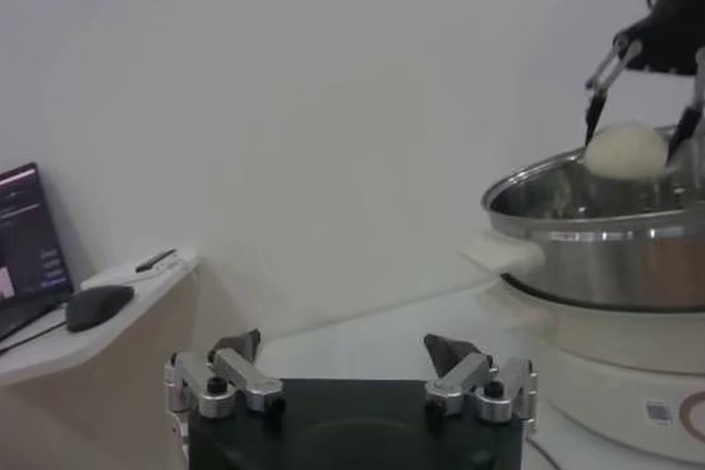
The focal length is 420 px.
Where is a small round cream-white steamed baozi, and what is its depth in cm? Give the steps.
Location: (627, 148)
Edges: (625, 123), (625, 179)
Apparent size = 179 - 123 = 56 px
True size ≈ 5.6 cm
Distance = focal length × true size / apparent size = 420 × 5.6 / 56 = 42.0 cm
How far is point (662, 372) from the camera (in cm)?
32.0
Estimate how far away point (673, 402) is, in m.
0.321
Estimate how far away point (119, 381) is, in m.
0.869
